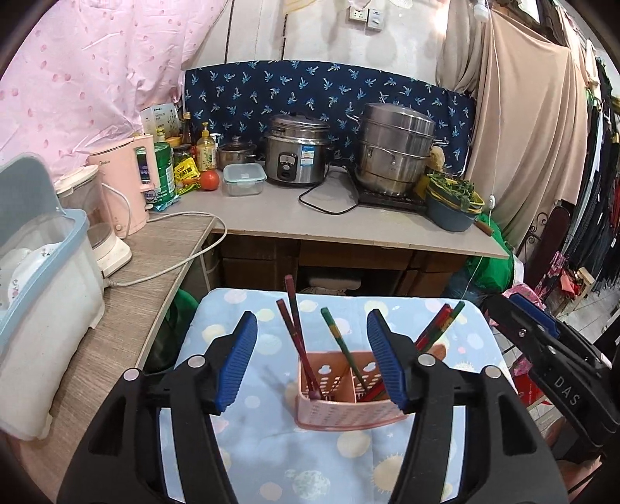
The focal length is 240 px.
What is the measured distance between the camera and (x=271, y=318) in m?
0.45

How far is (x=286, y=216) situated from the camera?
0.70 meters

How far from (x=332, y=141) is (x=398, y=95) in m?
0.41

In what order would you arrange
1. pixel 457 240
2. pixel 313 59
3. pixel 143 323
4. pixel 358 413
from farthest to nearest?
pixel 313 59 > pixel 457 240 > pixel 143 323 > pixel 358 413

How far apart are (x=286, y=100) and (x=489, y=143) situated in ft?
3.24

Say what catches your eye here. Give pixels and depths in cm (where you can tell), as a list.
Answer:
- wooden counter [128, 309]: 33.1 cm
- lidded dish box [43, 280]
- blue dotted cloth [271, 446]: 25.3 cm
- pink slotted utensil holder [340, 392]: 28.8 cm
- rice cooker [296, 154]: 79.4 cm
- steamer pot [396, 147]: 70.1 cm

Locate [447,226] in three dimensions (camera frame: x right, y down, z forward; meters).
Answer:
(0.499, -0.091, 0.766)

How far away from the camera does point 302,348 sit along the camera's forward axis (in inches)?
9.03

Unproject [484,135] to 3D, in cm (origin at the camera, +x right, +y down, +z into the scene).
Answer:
(84.0, -56.1, 82.4)

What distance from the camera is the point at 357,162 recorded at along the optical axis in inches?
33.20

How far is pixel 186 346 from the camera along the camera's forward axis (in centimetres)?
37.1

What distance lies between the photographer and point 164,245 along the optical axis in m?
0.49

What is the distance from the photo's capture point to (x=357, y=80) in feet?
2.77

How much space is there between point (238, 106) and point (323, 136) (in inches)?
18.58

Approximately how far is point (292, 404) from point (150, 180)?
0.61 m

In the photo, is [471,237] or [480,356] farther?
[471,237]

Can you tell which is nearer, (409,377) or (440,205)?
(409,377)

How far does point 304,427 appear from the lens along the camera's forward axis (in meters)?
0.28
